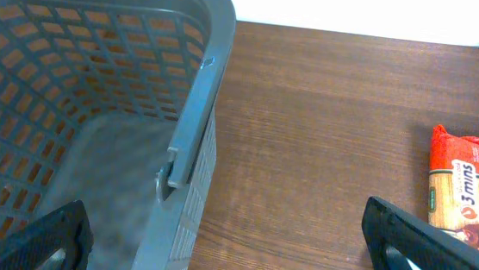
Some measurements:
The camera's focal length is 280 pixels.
> Is the grey basket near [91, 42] right of the gripper or left of it?
Left.
> The grey basket: still ahead of the fingertips after they advance 20 inches in the direction they face?
No.
